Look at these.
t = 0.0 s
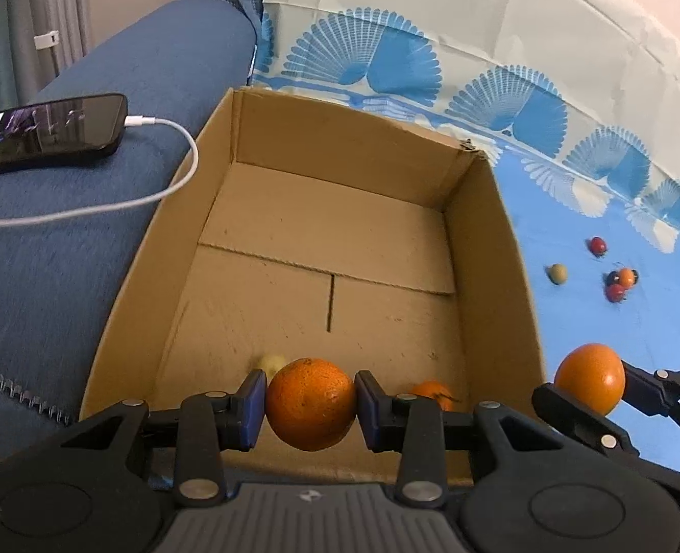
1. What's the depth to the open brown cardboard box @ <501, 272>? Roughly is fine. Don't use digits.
Three hundred seventeen millimetres.
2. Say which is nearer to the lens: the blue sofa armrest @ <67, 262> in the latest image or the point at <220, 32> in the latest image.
The blue sofa armrest @ <67, 262> in the latest image.
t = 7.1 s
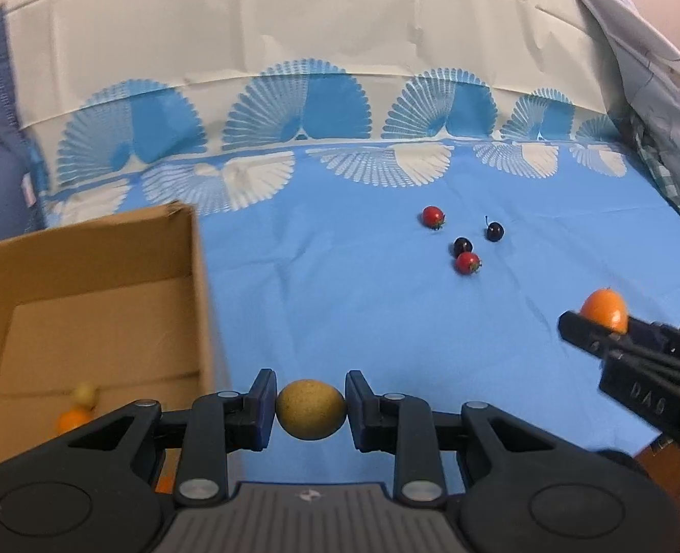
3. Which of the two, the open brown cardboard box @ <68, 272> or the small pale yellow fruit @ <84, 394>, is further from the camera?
The open brown cardboard box.
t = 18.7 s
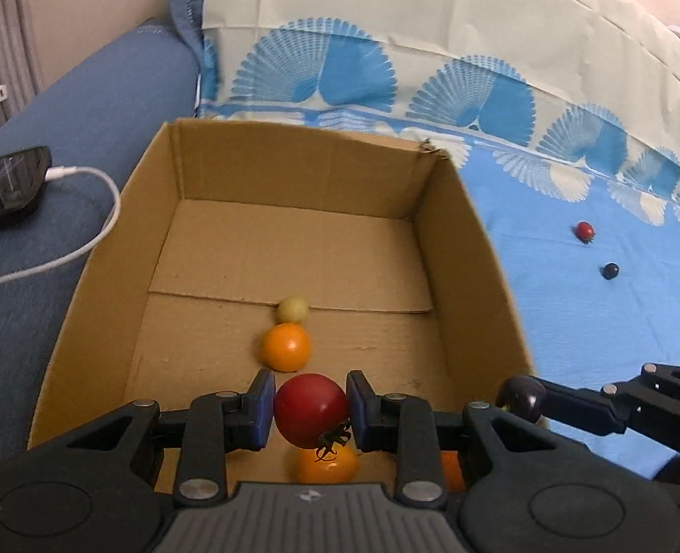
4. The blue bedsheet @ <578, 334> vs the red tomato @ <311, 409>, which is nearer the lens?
The red tomato.
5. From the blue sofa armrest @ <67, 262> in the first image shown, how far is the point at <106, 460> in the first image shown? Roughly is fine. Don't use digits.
One hundred seventy-one millimetres.
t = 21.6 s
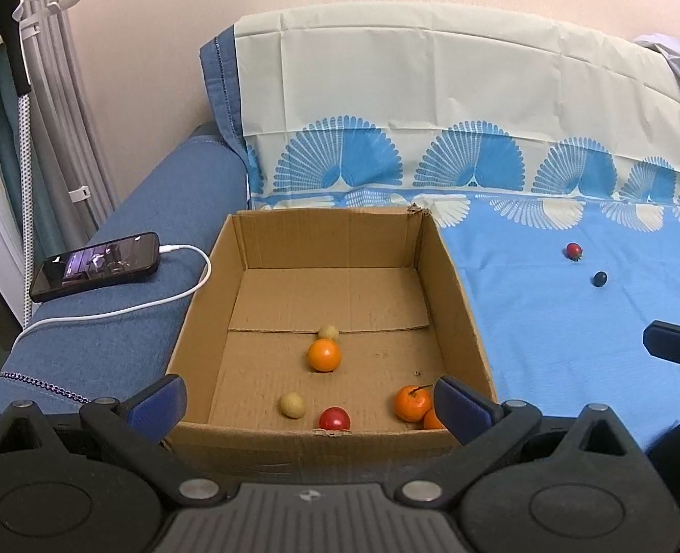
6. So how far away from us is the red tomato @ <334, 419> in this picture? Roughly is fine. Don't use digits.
Three hundred fifty-two millimetres.
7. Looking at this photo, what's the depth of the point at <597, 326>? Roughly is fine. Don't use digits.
Four hundred ninety-five millimetres.
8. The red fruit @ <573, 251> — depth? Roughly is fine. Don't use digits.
Six hundred sixteen millimetres.
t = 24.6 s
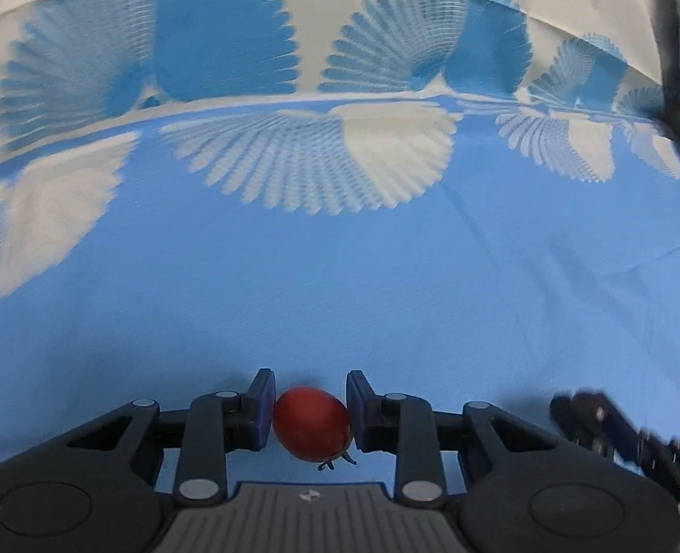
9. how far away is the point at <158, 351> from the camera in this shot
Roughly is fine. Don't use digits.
One hundred ninety millimetres.
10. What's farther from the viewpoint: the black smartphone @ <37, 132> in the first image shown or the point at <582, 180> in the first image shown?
The point at <582, 180> in the first image shown.
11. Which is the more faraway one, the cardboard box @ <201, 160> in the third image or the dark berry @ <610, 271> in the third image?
The dark berry.
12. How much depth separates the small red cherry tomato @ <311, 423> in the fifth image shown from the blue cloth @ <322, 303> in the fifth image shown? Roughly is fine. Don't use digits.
Ninety-nine millimetres.
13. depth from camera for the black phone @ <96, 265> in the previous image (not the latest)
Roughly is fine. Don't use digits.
Three hundred fifty-five millimetres.
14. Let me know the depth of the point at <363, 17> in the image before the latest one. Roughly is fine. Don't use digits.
Six hundred thirty-eight millimetres.
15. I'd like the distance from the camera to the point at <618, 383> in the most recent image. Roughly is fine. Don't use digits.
Two hundred twenty millimetres.
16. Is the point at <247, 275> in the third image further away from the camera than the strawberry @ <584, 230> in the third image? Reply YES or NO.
NO.
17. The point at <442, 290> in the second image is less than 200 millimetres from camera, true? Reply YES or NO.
NO.
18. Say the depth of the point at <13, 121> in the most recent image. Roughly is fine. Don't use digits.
Two hundred ten millimetres.
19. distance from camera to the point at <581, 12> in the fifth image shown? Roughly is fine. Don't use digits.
Three hundred forty-five millimetres.
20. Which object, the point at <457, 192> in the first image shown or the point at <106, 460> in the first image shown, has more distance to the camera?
The point at <457, 192> in the first image shown.
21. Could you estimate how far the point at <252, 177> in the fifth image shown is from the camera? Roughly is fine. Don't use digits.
Two hundred sixty-eight millimetres.
